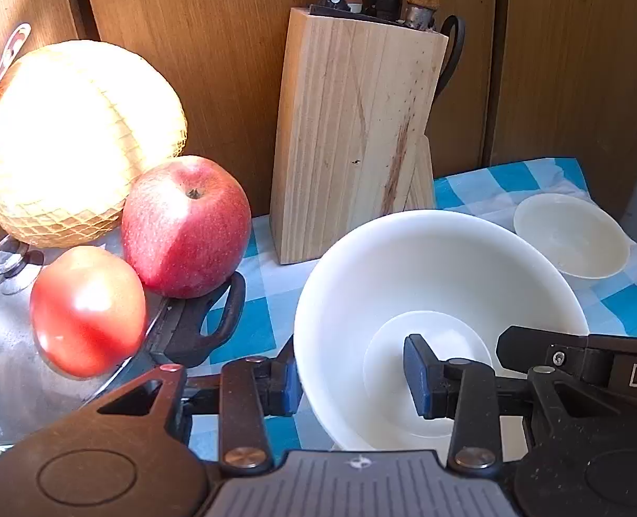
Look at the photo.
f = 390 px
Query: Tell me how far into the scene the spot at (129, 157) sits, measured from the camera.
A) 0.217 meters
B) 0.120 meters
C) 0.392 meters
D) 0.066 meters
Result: A
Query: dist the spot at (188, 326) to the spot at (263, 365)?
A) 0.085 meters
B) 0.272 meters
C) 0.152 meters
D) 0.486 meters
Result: C
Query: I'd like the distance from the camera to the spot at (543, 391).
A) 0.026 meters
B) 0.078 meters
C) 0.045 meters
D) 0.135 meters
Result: B
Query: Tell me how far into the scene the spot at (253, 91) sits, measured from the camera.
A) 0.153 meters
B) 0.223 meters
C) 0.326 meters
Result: C
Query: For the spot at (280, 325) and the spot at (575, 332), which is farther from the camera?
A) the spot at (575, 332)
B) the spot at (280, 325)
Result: B
